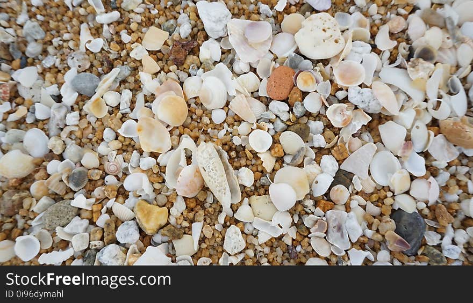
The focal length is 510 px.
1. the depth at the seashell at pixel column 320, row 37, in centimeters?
~32.8 cm
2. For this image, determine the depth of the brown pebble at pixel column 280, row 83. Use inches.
~12.8 in
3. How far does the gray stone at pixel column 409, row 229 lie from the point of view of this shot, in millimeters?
~308 mm
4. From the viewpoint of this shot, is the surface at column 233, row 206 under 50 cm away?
yes
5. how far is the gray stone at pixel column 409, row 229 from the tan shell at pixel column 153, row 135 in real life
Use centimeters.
~16.7 cm
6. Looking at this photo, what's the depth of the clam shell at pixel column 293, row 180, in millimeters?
~313 mm
